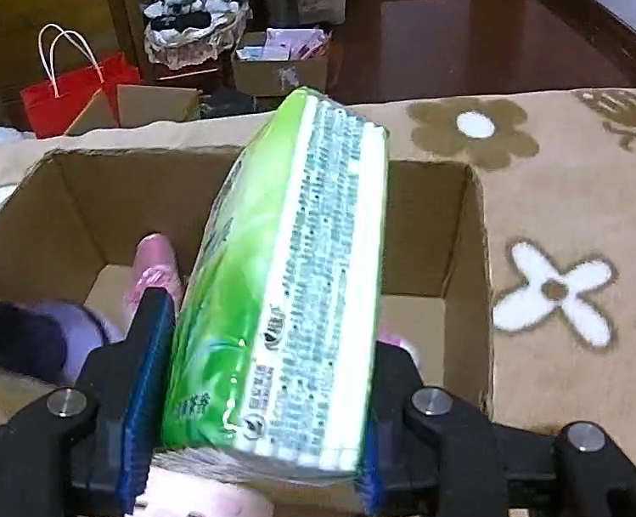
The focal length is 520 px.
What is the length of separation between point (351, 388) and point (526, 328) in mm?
263

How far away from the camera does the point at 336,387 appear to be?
0.079m

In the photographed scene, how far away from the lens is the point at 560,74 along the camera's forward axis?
143.5 cm

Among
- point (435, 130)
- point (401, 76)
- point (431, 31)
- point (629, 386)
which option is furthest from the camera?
point (431, 31)

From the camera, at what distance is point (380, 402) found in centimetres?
8.4

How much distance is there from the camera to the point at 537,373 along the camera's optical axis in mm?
288

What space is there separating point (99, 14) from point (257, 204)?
1457 millimetres

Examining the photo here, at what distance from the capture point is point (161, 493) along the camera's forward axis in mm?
210

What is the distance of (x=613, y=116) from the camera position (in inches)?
17.54

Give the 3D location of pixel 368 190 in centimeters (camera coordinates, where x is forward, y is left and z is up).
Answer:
(9.7, -1.0, 1.3)

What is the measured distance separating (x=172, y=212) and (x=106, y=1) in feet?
4.116

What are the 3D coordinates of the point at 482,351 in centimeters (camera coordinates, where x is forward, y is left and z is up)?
(19.6, -6.4, -3.7)

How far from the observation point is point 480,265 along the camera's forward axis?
0.217 metres

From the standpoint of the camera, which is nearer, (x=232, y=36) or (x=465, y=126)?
(x=465, y=126)

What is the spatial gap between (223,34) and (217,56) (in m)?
0.059

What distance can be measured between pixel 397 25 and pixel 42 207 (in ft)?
5.345

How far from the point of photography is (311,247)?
0.284ft

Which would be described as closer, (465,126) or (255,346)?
(255,346)

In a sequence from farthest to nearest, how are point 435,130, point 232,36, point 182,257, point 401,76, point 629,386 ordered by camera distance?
point 401,76, point 232,36, point 435,130, point 182,257, point 629,386

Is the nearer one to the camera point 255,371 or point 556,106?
point 255,371

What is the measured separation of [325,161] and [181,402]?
5.0cm

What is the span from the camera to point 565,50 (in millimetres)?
1536

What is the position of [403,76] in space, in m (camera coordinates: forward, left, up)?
(1.435, -0.257, 0.515)
